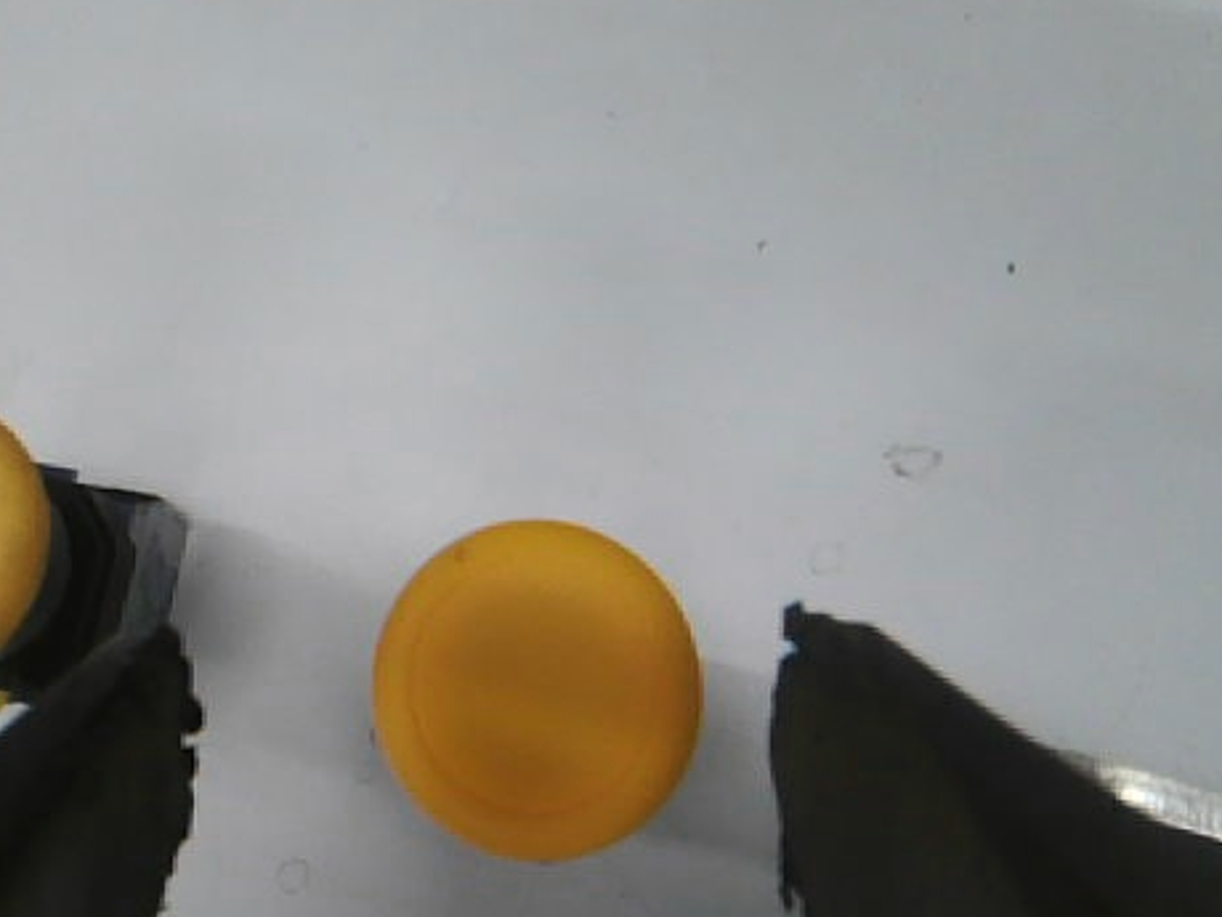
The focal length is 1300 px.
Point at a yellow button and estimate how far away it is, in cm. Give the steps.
Position in the image: (535, 687)
Endpoints: (537, 522), (537, 862)
Size in pixels = 862 - 522 = 340 px
Real size ≈ 3.9 cm
Distance from the camera = focal length · real size / size in pixels = 1300 · 3.9 / 340 = 14.9 cm
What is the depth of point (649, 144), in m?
0.249
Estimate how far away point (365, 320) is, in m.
0.243
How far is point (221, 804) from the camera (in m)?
0.222
